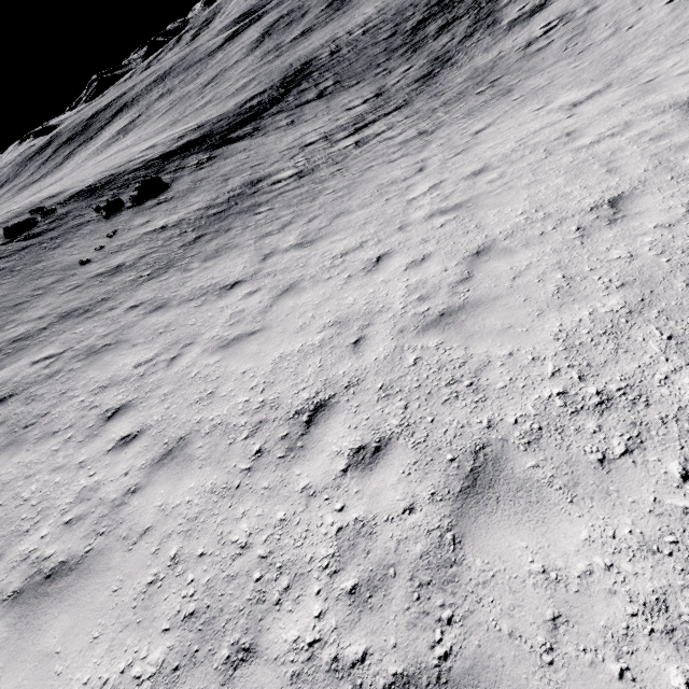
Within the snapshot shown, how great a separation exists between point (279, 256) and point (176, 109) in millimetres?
52200

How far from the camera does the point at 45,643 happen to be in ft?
11.2

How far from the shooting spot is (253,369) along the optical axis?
5859 mm

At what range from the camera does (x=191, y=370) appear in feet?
21.5

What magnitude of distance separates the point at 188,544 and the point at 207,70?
2936 inches

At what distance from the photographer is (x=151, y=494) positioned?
4441 mm

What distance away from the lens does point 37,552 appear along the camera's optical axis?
4.33 metres

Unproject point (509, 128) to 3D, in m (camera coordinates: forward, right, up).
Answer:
(10.66, 5.12, 6.68)

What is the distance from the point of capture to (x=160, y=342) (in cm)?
787

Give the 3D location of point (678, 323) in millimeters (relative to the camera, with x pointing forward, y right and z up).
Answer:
(3576, 3470, 218)

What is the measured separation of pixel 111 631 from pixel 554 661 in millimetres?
3785

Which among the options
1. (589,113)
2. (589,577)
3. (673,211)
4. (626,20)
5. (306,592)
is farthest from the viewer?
(626,20)

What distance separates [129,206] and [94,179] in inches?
457

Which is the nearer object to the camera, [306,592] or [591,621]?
[591,621]

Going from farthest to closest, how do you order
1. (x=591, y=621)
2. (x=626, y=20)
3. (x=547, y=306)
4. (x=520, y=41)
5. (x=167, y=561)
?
(x=520, y=41) → (x=626, y=20) → (x=547, y=306) → (x=167, y=561) → (x=591, y=621)

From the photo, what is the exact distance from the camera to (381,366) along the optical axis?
15.8ft

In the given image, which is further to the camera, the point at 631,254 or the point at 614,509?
the point at 631,254

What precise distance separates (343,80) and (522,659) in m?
31.5

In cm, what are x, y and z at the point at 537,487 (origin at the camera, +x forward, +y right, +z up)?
(291, 163, -120)

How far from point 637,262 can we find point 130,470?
7460mm

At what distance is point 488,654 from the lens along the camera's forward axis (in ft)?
7.43

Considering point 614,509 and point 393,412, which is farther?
point 393,412

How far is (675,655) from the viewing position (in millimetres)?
1982
